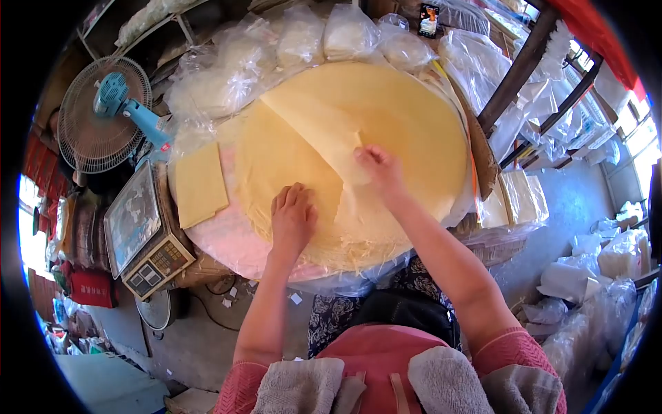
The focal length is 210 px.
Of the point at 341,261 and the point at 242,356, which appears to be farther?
the point at 341,261

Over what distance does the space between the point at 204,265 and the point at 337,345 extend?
38.2cm

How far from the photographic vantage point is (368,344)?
0.313m

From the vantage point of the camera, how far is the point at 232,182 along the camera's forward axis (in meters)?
0.452

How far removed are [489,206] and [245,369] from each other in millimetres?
781

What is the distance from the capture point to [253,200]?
431 mm

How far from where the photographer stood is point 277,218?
1.231 ft

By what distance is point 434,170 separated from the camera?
1.390 feet

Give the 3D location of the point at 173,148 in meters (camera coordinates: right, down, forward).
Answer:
(-0.503, -0.184, 0.459)

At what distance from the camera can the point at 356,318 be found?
1.423 ft

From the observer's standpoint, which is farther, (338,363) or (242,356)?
(242,356)

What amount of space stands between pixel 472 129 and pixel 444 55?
334 mm

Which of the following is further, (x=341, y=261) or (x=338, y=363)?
(x=341, y=261)

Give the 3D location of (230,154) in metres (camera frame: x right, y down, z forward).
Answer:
(-0.288, -0.144, 0.475)

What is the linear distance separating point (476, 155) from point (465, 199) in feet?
0.404

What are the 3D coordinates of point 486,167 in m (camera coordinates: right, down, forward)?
(0.345, -0.103, 0.420)

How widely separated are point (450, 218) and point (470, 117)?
27.6cm

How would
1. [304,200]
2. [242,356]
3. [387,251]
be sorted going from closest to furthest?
1. [242,356]
2. [304,200]
3. [387,251]

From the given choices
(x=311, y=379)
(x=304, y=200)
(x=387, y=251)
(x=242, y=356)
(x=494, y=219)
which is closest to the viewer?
(x=311, y=379)

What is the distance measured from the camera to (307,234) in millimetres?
375

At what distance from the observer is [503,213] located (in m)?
0.593

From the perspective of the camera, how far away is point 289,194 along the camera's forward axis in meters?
0.395

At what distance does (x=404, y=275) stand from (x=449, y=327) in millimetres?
185
